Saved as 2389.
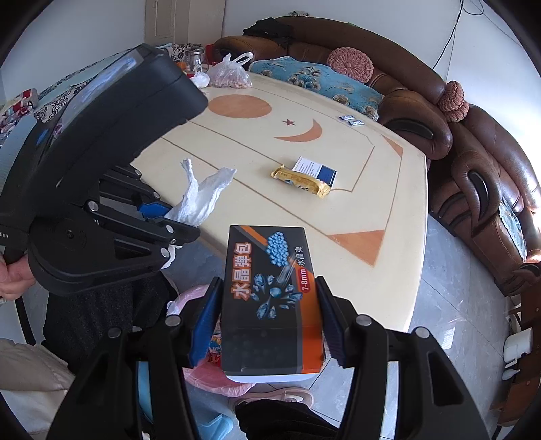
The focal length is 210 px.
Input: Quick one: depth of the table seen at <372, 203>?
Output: 0.41 m.
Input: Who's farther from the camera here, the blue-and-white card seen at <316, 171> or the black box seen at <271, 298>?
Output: The blue-and-white card.
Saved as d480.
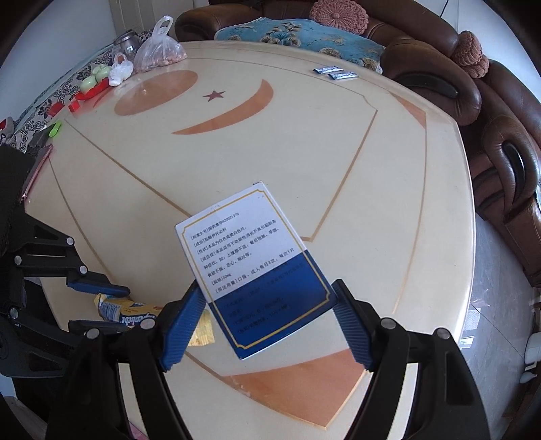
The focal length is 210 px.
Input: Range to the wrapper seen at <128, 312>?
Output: 0.12 m.
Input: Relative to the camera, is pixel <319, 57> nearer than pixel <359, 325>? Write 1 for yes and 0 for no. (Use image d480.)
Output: 0
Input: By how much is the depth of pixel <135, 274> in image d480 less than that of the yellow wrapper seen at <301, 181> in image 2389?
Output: 0.20 m.
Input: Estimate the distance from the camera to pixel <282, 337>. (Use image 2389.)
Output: 0.09 m.
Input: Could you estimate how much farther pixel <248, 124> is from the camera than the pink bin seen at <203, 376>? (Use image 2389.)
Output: 0.16 m.
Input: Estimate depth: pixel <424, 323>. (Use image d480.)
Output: 0.15 m.
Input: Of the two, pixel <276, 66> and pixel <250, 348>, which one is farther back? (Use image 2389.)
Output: Pixel <276, 66>.
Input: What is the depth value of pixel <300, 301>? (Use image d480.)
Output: 0.10 m.
